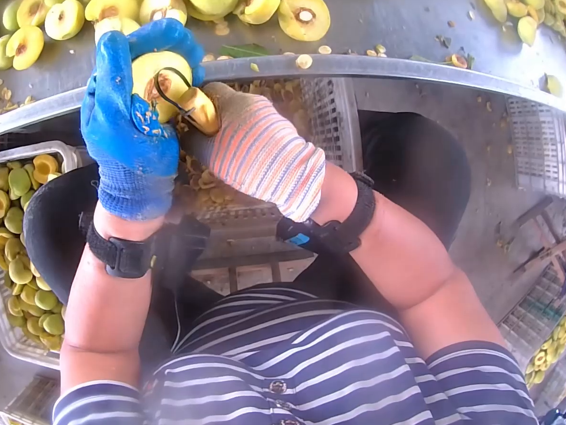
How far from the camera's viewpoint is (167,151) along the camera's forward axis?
0.206 meters

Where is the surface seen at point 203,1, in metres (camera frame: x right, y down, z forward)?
(-0.068, -0.221, 0.242)

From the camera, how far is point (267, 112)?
0.711ft

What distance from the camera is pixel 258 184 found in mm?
218

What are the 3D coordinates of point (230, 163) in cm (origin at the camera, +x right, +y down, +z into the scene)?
(-3.8, -3.6, 21.5)

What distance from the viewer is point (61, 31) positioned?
0.225 m

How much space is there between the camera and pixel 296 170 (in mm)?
214

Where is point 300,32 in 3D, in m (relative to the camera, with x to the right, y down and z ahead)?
(0.030, -0.194, 0.278)

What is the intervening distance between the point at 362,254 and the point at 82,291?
25.5cm

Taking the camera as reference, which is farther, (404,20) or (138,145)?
(404,20)

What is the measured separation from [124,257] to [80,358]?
4.68 inches

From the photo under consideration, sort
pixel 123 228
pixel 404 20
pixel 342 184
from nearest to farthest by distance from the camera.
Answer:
1. pixel 123 228
2. pixel 342 184
3. pixel 404 20

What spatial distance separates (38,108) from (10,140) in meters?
0.569

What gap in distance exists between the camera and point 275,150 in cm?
21.2

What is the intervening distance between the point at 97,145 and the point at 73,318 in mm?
173

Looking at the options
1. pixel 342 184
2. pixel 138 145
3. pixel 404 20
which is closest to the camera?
pixel 138 145

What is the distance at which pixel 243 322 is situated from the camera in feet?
1.013

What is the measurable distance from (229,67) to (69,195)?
20.5 cm

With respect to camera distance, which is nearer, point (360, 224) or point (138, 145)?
point (138, 145)

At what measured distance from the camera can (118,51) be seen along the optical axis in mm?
144

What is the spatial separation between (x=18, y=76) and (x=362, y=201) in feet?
1.516

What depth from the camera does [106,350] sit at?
0.729ft

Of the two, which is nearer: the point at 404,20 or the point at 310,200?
the point at 310,200
